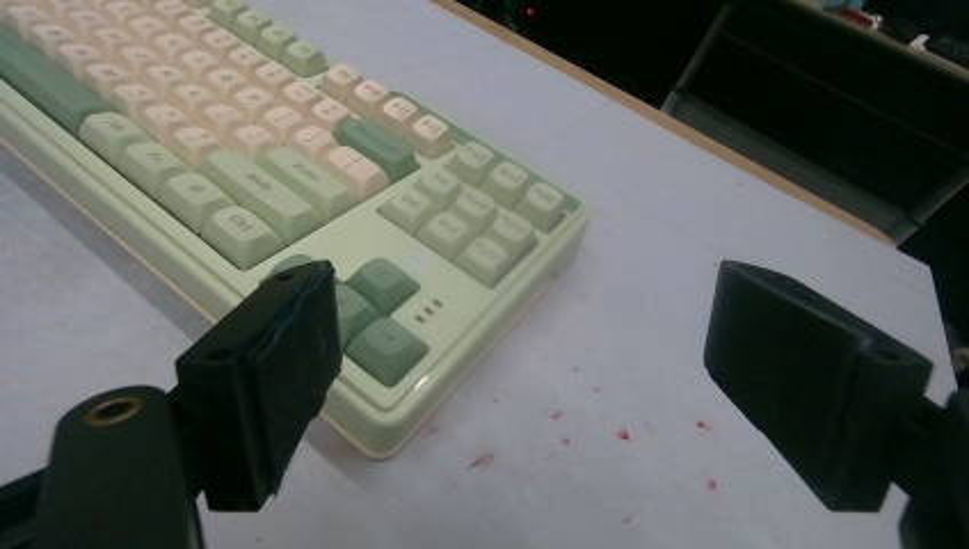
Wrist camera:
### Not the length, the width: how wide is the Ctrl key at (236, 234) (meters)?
Just about 0.015 meters.

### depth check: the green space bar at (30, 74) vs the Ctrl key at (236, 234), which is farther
the green space bar

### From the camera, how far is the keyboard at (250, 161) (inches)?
Roughly 7.9 inches.

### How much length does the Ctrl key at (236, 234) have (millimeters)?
I'd put the Ctrl key at (236, 234) at 22 millimeters.

